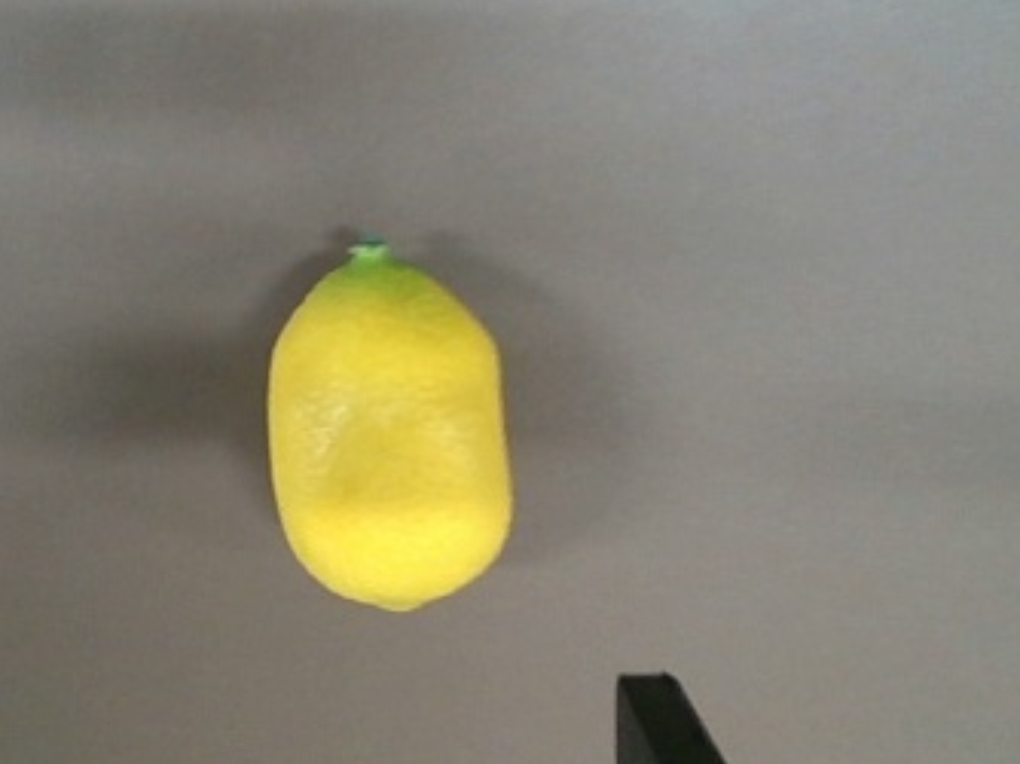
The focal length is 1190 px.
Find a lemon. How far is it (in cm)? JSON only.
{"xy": [386, 401], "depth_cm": 26.8}
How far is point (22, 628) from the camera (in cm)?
35.7
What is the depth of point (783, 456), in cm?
31.8
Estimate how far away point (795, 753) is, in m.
0.339
